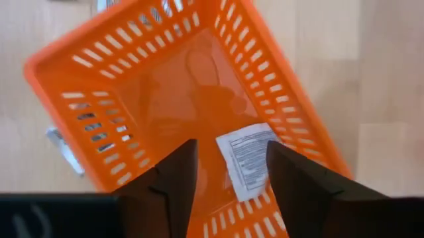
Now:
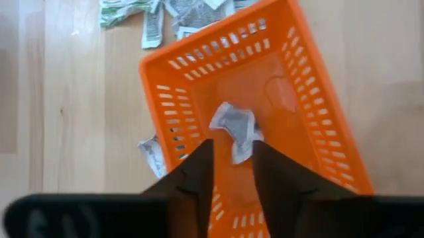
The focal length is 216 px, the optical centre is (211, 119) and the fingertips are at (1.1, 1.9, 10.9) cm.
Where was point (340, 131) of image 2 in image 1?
[300, 106]
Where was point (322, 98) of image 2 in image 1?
[273, 73]
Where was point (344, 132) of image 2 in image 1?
[306, 107]
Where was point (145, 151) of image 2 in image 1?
[58, 140]
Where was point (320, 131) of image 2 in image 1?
[273, 109]
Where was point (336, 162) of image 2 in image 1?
[298, 139]
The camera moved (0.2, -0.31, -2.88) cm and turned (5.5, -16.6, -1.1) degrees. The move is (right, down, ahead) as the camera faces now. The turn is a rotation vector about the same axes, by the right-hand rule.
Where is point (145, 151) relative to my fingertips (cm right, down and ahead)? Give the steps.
Same point in image 1: (58, 140)
Lens distortion: small
With the camera's turn undone = (58, 140) rotated by (-5.5, 16.6, 1.1) degrees = (136, 155)
Shift in x = 136 - 145 = -9 px, too small to triangulate
Depth ≈ 22.1 cm
Right of the camera = (x - centre x) × depth / focal length = (145 - 211) × 22.1 / 216 = -6.8 cm
Down from the camera = (y - centre y) × depth / focal length = (151 - 119) × 22.1 / 216 = 3.3 cm
From the fingertips = (right, down, depth) - fingertips = (-6.8, 3.3, 22.1) - (1.1, 1.9, 10.9) = (-7.9, 1.4, 11.2) cm
Would the fingertips close on that exact spot? no
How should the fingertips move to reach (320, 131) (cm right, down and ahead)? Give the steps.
Same point in image 1: (273, 109)
Lens distortion: small
With the camera's turn undone = (273, 109) rotated by (-5.5, 16.6, 1.1) degrees = (349, 132)
Shift in x = 349 - 320 = 29 px
Pixels from centre = 349 - 211 = 138 px
Depth = (focal length × move right - pixels from centre × move ahead) / shift = (216 × 0.2 - 138 × (-2.88)) / 29 = (43.2 - (-397.44)) / 29 = 440.64 / 29 = 15.2 cm
Right of the camera = (x - centre x) × depth / focal length = (320 - 211) × 15.2 / 216 = 7.7 cm
Down from the camera = (y - centre y) × depth / focal length = (131 - 119) × 15.2 / 216 = 0.8 cm
From the fingertips = (right, down, depth) - fingertips = (7.7, 0.8, 15.2) - (1.1, 1.9, 10.9) = (6.6, -1.1, 4.3) cm
Would the fingertips close on that exact spot? no
